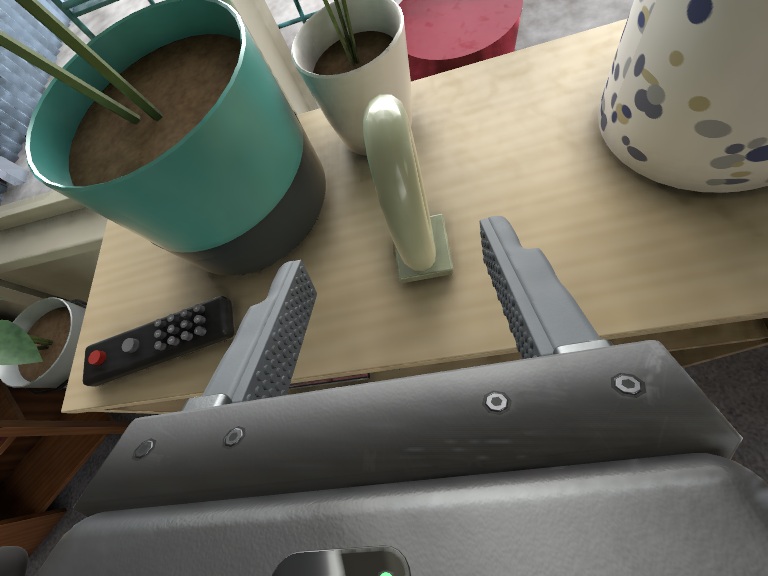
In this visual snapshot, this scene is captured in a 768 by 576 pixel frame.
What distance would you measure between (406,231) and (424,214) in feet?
0.052

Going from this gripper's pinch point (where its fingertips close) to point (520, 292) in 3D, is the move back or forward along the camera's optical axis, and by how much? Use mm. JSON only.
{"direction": "back", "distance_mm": 54}

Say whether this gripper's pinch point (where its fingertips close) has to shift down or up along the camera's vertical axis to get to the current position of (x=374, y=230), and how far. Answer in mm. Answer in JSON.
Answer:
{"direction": "up", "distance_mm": 46}

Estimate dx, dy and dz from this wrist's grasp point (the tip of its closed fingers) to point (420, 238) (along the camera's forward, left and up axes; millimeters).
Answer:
(71, -20, 19)

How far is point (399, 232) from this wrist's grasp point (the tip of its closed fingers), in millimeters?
67

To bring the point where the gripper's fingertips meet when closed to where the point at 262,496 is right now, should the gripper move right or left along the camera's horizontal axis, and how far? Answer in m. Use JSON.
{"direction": "left", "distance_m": 0.024}

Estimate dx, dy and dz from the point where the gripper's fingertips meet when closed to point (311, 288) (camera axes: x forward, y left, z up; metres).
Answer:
(0.006, 0.037, -0.013)

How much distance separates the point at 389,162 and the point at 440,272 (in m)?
0.146

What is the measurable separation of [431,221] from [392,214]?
0.439 ft

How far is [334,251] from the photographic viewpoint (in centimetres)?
36.2

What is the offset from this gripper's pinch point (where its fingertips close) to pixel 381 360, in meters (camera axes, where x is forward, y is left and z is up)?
(0.156, 0.006, -0.077)

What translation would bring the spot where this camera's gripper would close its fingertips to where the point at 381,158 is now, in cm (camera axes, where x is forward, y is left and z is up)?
(3.4, 0.5, 5.7)

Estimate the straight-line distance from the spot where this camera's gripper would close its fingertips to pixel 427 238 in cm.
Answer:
8.5

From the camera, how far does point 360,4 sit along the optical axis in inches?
12.86

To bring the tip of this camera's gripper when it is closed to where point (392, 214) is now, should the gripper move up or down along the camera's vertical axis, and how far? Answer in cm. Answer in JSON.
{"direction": "up", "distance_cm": 3.1}

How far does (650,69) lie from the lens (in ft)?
0.799

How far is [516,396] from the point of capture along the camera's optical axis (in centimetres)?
6.0

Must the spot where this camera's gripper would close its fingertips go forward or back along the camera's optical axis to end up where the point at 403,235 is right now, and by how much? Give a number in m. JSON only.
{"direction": "forward", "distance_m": 0.065}

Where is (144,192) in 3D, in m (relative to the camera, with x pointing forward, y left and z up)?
(0.242, 0.165, 0.066)

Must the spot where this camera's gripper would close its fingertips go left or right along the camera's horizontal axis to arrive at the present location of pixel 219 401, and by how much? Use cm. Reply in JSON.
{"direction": "left", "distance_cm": 4.7}
